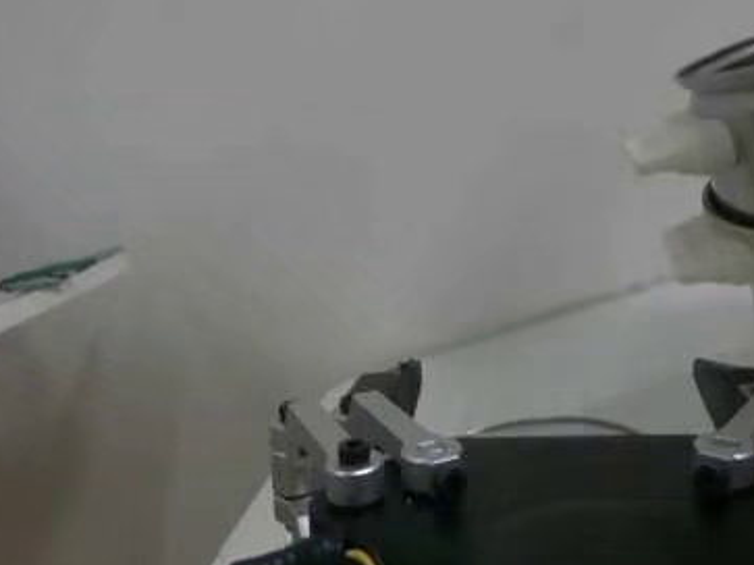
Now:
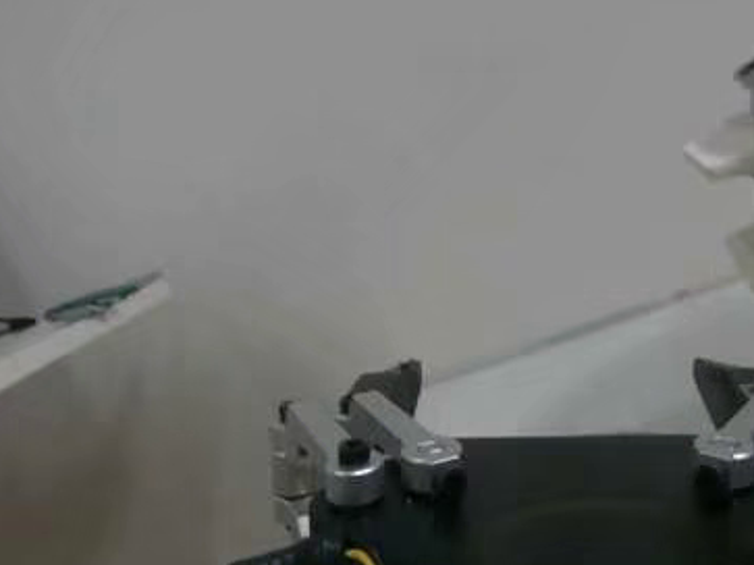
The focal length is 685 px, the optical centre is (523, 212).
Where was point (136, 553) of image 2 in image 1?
[90, 525]
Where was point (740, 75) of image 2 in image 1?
[679, 77]
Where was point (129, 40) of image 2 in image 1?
[96, 14]
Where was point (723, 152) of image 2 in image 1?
[655, 149]
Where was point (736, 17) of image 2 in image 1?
[698, 17]
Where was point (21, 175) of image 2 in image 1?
out of view
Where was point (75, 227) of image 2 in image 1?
[37, 199]
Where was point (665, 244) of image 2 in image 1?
[622, 236]
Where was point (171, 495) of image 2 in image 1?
[127, 468]
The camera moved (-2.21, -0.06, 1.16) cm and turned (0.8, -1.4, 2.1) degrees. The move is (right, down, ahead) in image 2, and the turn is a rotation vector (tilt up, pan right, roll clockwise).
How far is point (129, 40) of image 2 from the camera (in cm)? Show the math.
Match in image 1: (96, 14)
Lens distortion: small
Corrected for the turn = (96, 14) rotated by (-0.8, 1.4, -2.1) degrees = (114, 42)
Parallax in x = 114 - 129 = -15 px
Pixels from centre = 114 - 523 = -409 px
Depth = (focal length · move right - pixels from centre · move ahead) / parallax = (685 · (-2.21) - (-409) · 1.16) / (-15) = (-1513.85 - (-474.44)) / (-15) = -1039.41 / (-15) = 69.3 cm
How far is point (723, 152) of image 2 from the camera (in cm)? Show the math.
Match in image 1: (655, 149)
Lens distortion: small
Corrected for the turn = (655, 149) rotated by (-0.8, 1.4, -2.1) degrees = (670, 153)
Parallax in x = 670 - 723 = -53 px
Pixels from centre = 670 - 523 = 147 px
Depth = (focal length · move right - pixels from centre · move ahead) / parallax = (685 · (-2.21) - 147 · 1.16) / (-53) = (-1513.85 - 170.52) / (-53) = -1684.37 / (-53) = 31.8 cm
